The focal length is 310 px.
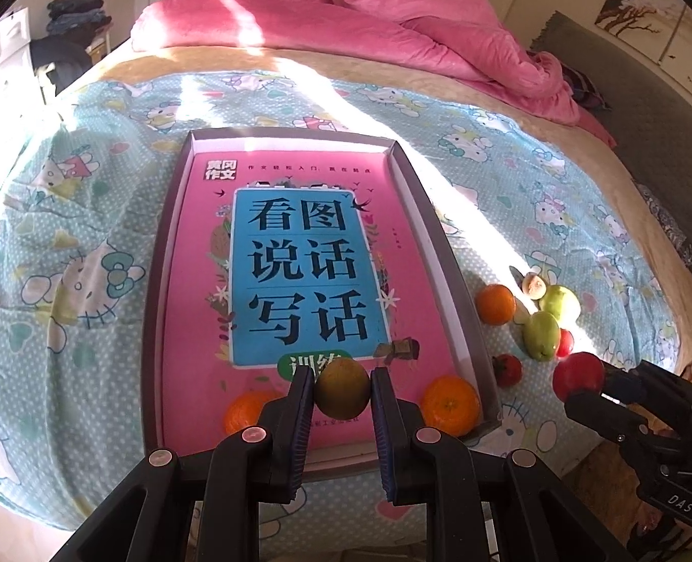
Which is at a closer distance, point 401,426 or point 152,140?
point 401,426

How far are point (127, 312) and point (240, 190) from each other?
0.487 ft

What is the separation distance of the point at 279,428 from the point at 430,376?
16.3 cm

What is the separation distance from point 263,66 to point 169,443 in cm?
57.7

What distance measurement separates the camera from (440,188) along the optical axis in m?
0.36

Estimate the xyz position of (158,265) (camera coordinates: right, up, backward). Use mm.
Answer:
(-132, 12, -192)

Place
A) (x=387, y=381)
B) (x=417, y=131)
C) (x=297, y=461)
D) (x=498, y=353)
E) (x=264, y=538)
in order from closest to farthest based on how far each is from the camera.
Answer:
1. (x=297, y=461)
2. (x=387, y=381)
3. (x=264, y=538)
4. (x=498, y=353)
5. (x=417, y=131)

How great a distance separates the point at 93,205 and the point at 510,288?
43.4 centimetres

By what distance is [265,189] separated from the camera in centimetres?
27.7

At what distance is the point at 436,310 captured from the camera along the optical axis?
25.0 cm

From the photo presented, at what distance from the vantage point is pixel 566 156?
1.861 feet

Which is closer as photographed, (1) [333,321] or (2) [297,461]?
(2) [297,461]

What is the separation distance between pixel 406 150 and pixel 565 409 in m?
0.36

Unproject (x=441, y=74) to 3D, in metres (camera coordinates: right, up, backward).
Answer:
(0.255, 0.558, -0.676)

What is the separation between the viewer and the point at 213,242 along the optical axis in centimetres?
23.3

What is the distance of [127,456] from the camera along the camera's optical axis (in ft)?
0.45

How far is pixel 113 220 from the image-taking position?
224 mm

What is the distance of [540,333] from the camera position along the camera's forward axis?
251mm

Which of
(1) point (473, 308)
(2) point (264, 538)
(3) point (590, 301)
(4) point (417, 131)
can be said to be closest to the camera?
(2) point (264, 538)

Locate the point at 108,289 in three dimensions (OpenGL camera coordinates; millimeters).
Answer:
(-182, -4, -188)

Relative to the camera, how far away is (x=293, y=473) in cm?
6.7

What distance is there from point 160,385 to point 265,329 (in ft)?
0.27

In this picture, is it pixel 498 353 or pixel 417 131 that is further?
pixel 417 131
